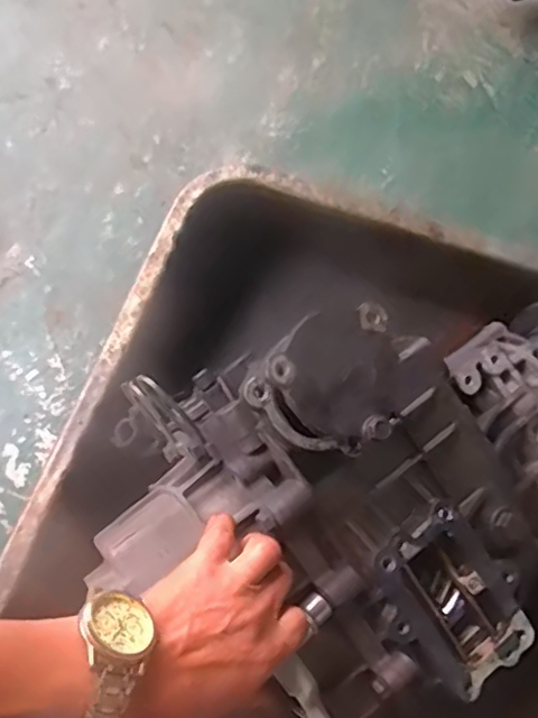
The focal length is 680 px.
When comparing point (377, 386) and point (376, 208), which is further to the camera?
point (376, 208)

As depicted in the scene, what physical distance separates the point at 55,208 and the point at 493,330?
477 mm

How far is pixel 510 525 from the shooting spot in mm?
466

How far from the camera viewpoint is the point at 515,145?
2.739ft

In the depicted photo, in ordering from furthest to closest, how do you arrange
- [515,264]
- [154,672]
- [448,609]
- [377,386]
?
[515,264]
[448,609]
[377,386]
[154,672]

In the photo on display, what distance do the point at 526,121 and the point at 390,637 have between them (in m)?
0.65

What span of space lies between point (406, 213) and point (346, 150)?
19.7 cm

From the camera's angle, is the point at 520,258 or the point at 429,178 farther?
the point at 429,178

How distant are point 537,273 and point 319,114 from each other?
1.119 feet

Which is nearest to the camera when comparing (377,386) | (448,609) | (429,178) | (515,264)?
(377,386)

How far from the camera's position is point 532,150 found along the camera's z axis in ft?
2.73

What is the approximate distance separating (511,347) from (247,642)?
0.33 m

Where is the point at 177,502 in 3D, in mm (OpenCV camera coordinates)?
(-59, 93, 425)

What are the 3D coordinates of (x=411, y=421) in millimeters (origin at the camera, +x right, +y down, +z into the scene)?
(99, 45, 476)

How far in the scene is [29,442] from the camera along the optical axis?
25.05 inches

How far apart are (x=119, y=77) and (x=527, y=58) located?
48.9 centimetres

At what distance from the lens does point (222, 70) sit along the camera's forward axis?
0.86 m

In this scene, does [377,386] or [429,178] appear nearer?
[377,386]

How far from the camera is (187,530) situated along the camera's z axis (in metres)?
0.41

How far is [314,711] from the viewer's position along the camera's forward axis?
37.6 centimetres

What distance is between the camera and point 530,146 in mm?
834

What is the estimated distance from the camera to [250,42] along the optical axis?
0.88 metres

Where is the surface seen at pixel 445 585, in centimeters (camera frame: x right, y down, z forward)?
(12.2, 15.8, 46.1)
